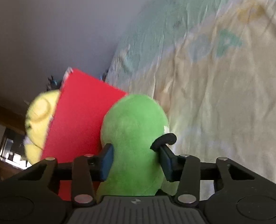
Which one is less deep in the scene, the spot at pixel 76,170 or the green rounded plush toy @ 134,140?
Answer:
The spot at pixel 76,170, by the look of it.
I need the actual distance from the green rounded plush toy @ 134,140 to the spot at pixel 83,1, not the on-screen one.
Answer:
It's about 23.2 inches.
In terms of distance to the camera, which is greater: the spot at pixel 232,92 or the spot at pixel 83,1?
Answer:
It would be the spot at pixel 83,1.
